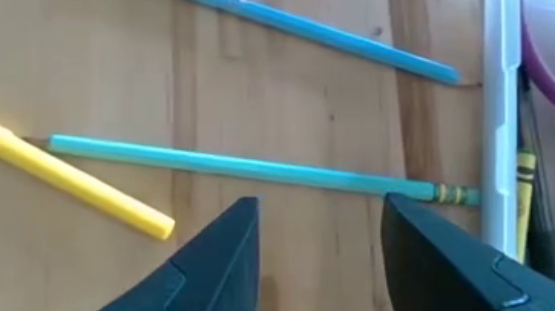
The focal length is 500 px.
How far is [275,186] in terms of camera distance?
207 millimetres

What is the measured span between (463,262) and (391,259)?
25 mm

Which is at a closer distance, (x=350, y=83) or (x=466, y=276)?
(x=466, y=276)

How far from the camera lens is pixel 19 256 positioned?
192 mm

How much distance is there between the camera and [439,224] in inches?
3.49

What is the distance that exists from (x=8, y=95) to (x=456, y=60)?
19.4 cm

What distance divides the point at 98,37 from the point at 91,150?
0.050 meters

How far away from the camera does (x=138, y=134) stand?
0.205 m

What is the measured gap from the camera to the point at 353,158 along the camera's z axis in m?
0.212

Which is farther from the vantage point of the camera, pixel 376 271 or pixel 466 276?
pixel 376 271

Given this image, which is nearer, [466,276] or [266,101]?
[466,276]

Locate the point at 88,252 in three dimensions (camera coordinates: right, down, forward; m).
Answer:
(-0.074, 0.038, 0.195)

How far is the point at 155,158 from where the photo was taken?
7.99 inches

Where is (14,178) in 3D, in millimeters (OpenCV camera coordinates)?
(-105, 9, 196)

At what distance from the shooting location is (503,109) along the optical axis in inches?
7.94

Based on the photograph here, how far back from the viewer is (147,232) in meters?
0.197

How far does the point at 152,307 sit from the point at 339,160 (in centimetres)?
15.6

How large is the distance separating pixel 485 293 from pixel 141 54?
17.9cm

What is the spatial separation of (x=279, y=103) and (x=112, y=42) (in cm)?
7.6

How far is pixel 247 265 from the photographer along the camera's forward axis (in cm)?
8.4

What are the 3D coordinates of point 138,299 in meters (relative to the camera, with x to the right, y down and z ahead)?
(-0.018, 0.018, 0.064)
